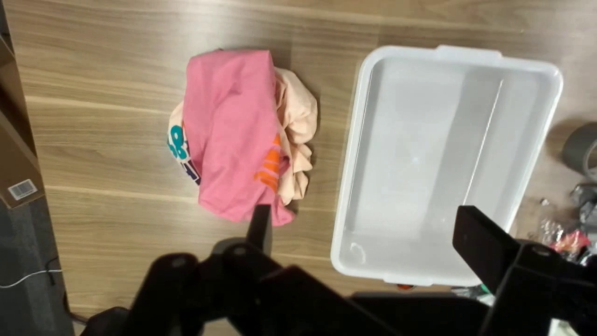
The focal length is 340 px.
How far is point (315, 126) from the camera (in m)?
0.561
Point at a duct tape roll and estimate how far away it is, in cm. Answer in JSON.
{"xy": [579, 154], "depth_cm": 55.0}
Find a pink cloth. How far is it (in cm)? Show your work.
Position in the image: (229, 106)
Opposite edges: (221, 50), (248, 220)
Apparent span = √((248 - 221)² + (220 - 50)²) = 172 px
Physical span ≈ 26.5 cm
Depth = focal length × physical span / apparent span = 340 × 26.5 / 172 = 52.4 cm
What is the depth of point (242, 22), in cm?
52.1
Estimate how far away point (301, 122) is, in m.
0.538
